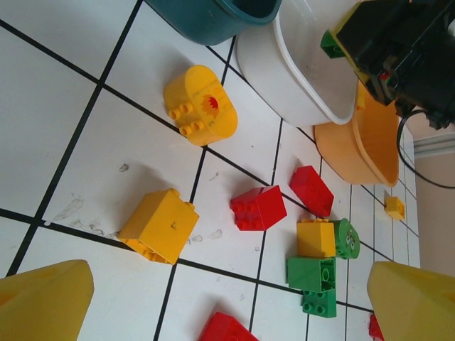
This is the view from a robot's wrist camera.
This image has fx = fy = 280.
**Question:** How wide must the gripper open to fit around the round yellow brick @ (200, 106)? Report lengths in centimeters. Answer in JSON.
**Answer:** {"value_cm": 5.0}

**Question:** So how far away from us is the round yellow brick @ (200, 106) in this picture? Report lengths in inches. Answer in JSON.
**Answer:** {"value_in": 8.5}

